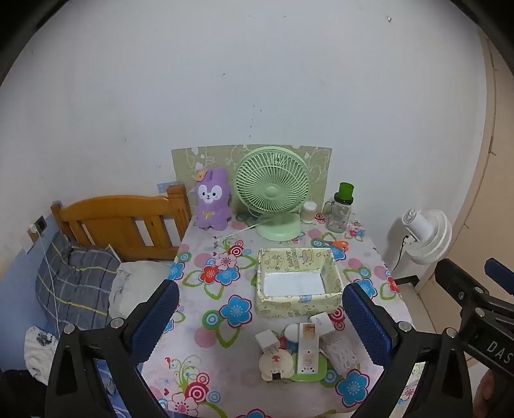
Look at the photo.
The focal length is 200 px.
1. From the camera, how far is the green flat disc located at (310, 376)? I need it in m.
0.317 m
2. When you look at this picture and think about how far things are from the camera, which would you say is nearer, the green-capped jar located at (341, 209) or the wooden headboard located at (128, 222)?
The green-capped jar
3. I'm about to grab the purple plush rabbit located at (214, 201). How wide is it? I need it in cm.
12.3 cm
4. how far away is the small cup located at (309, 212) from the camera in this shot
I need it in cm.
72.9 cm
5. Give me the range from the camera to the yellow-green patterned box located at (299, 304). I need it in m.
0.398 m
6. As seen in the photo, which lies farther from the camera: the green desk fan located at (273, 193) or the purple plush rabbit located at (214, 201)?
The purple plush rabbit
